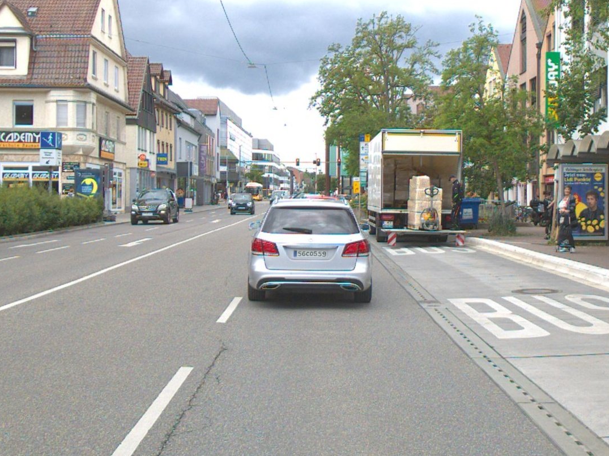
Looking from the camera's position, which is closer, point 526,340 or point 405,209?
point 526,340

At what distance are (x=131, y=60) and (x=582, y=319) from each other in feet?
214

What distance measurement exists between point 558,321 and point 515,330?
896 mm

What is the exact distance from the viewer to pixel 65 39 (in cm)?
5282

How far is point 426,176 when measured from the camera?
3358 centimetres

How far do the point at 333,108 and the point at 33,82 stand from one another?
1292 inches

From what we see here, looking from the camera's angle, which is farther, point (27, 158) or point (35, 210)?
point (27, 158)

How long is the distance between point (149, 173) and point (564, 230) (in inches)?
2198

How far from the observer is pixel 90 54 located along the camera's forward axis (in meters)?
53.0

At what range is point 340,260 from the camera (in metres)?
12.4

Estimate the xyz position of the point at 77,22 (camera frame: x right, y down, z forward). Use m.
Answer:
(-13.36, -11.56, 53.79)

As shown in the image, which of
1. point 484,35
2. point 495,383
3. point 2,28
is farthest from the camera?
point 2,28

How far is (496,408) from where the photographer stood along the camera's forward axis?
6801 mm

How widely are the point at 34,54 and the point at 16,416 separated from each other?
49401 mm

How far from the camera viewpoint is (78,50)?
52708 millimetres

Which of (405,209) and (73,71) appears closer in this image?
(405,209)

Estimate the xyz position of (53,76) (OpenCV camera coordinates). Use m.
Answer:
(-14.32, -8.25, 52.31)

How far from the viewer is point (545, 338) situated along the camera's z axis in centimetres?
1003

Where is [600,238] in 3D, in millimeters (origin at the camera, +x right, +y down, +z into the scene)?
(8230, 274, 25284)

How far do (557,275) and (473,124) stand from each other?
56.7 ft

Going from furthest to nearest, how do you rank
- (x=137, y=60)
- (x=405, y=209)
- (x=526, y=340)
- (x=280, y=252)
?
1. (x=137, y=60)
2. (x=405, y=209)
3. (x=280, y=252)
4. (x=526, y=340)

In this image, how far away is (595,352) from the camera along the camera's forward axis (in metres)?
9.07

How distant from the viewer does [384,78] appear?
79320 millimetres
